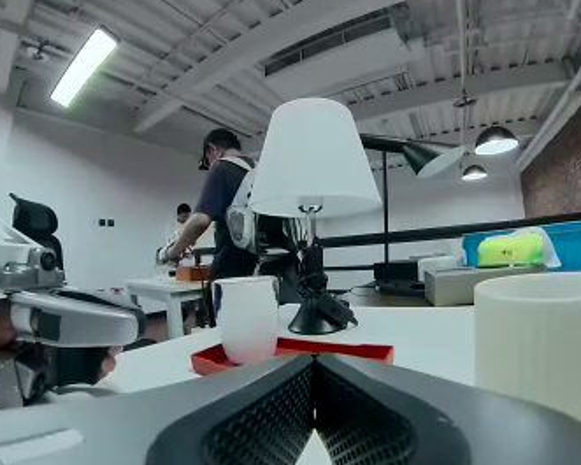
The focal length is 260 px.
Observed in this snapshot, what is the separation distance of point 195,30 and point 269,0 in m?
0.787

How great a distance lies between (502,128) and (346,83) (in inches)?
73.49

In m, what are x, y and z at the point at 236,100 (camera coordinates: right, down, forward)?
(-0.769, -1.806, 3.398)

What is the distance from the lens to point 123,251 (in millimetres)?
3527

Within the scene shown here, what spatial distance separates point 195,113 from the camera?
3.625 metres

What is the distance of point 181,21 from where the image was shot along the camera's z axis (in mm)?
2010

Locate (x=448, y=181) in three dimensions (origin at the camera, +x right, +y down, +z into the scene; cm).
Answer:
(301.5, -97.4, 450.1)

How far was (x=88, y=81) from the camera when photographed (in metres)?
2.610

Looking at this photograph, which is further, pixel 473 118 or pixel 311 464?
pixel 473 118

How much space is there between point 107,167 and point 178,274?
3.027 m

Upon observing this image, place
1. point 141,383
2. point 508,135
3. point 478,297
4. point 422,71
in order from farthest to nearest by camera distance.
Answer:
1. point 422,71
2. point 508,135
3. point 141,383
4. point 478,297

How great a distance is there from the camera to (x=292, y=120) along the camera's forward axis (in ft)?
1.234

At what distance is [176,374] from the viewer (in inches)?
10.45

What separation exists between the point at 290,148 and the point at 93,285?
13.007 feet

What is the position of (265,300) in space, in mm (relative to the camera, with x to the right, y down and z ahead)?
(-27, 74, 283)

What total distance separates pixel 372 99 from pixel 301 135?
144.18 inches

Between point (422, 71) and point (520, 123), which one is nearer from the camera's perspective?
point (422, 71)

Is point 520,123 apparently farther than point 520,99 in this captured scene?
Yes

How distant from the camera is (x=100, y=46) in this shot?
1527mm

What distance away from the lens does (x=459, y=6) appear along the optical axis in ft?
4.397

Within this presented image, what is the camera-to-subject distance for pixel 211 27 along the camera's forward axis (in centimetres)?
214.2

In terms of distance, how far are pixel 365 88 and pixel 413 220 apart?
9.144 feet

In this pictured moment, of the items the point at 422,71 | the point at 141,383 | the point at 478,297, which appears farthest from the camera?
the point at 422,71
